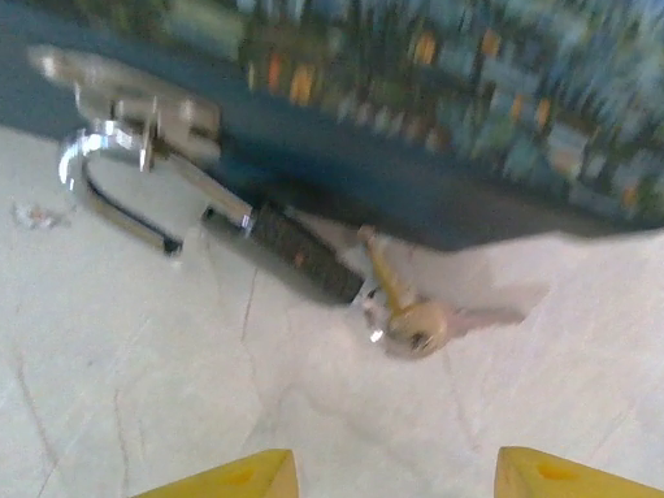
Query: In a horizontally mirrored copy of this shot, the metal hasp at (x=113, y=92) sits on which side of the padlock at (x=290, y=250), left or right?
Result: right
Query: Working leftmost-first in the camera view, which should be grasped before the other, the padlock at (x=290, y=250) or the key at (x=396, y=304)?
Result: the padlock
Query: For the key at (x=396, y=304) and the metal hasp at (x=113, y=92) to be equally far from the camera by moving only the key at (x=396, y=304), should the key at (x=396, y=304) go away from the camera or toward the camera?
Result: toward the camera
Query: Does the metal hasp at (x=113, y=92) sit sideways between the key at (x=396, y=304) and the image's right edge?
Result: no
